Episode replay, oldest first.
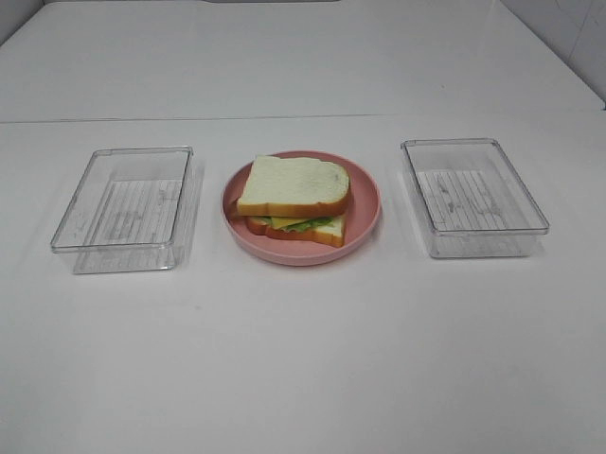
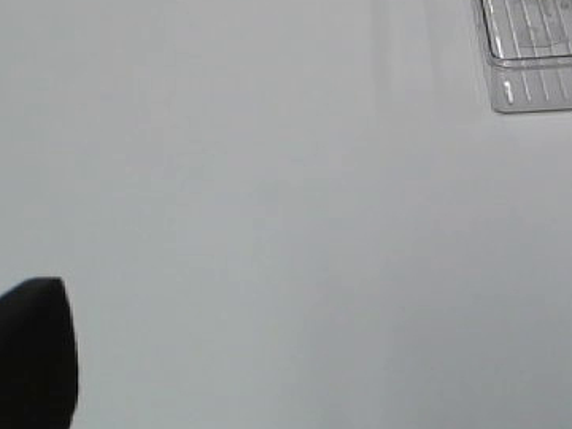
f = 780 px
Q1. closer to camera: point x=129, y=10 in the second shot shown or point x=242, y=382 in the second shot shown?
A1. Point x=242, y=382 in the second shot shown.

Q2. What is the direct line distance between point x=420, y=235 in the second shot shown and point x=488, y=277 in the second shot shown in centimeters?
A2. 4.2 centimeters.

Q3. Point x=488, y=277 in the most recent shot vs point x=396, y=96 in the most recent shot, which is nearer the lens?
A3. Point x=488, y=277 in the most recent shot.

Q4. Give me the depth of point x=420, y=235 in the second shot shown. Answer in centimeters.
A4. 41.5 centimeters.

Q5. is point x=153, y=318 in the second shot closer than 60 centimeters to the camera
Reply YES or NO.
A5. YES.

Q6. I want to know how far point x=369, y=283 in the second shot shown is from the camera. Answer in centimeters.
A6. 40.3 centimeters.

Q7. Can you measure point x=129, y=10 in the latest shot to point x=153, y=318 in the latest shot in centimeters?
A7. 24.1 centimeters.

